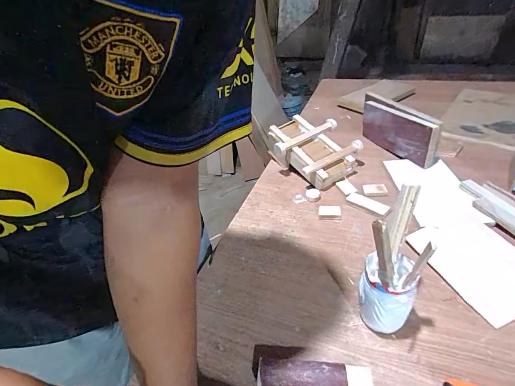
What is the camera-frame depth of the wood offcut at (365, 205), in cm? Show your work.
Edge pixels: (346, 196), (387, 213)
Actual size across the line of sight ≈ 8.5 cm
Size in the image = √((387 − 346)² + (213 − 196)²) = 44 px
Focal length ≈ 300 px
Depth = focal length × actual size / size in the image = 300 × 8.5 / 44 = 58.0 cm
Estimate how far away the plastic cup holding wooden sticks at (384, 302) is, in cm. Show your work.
Edge pixels: (375, 251), (375, 332)
Actual size across the line of sight ≈ 10.3 cm
Size in the image = 332 − 251 = 81 px
Depth = focal length × actual size / size in the image = 300 × 10.3 / 81 = 38.1 cm
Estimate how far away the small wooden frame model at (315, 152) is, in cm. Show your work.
Edge pixels: (270, 151), (360, 151)
Actual size across the line of sight ≈ 20.8 cm
Size in the image = 360 − 270 = 90 px
Depth = focal length × actual size / size in the image = 300 × 20.8 / 90 = 69.3 cm
